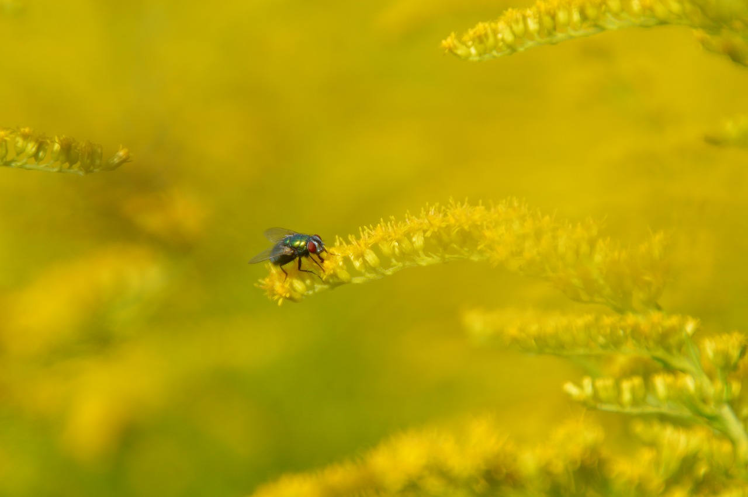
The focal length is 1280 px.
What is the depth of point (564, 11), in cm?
12.6
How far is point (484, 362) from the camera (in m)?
0.209
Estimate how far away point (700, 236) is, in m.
0.181
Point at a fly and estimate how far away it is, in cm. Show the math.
Pixel: (291, 249)
Edge pixels: (250, 259), (331, 253)
Size in the image = √((331 - 250)² + (259 - 253)²) = 81 px
Physical size ≈ 1.0 cm
Depth = focal length · physical size / size in the image = 1280 · 1.0 / 81 = 15.8 cm
